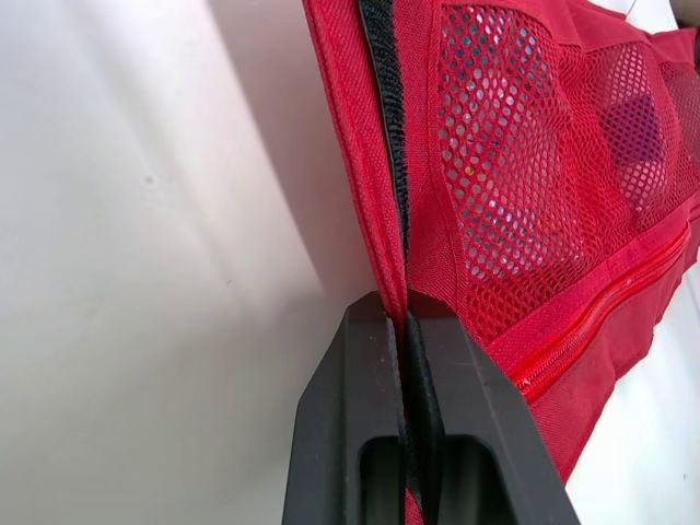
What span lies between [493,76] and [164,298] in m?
0.106

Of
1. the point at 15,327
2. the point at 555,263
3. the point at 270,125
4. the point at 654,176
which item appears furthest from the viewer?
the point at 654,176

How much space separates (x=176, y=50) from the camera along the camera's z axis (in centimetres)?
8.4

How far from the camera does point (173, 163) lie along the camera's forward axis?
0.266ft

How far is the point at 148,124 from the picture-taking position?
7.9 cm

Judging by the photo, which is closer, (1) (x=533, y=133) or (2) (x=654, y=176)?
(1) (x=533, y=133)

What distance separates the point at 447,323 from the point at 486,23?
0.094 meters

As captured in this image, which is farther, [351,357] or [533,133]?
[533,133]

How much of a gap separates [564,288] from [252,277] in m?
0.102

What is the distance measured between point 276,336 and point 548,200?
0.099m

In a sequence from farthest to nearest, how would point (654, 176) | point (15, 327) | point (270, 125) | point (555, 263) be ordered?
point (654, 176)
point (555, 263)
point (270, 125)
point (15, 327)

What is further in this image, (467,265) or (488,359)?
(467,265)

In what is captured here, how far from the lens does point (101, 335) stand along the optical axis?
0.071 metres

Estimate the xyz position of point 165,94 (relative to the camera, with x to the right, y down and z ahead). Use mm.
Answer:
(-36, -33, 82)

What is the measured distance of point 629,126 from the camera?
18.5 centimetres

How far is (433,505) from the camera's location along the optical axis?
0.065 metres

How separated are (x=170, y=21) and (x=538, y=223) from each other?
4.34 inches

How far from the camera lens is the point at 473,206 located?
0.115 meters

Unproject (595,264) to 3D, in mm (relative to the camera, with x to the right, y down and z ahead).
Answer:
(88, 0, 154)

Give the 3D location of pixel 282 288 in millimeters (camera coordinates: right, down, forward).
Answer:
(-15, 5, 92)

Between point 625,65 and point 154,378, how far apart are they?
223 millimetres

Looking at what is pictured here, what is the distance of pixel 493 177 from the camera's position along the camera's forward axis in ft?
0.396

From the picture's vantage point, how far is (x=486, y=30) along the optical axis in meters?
0.121
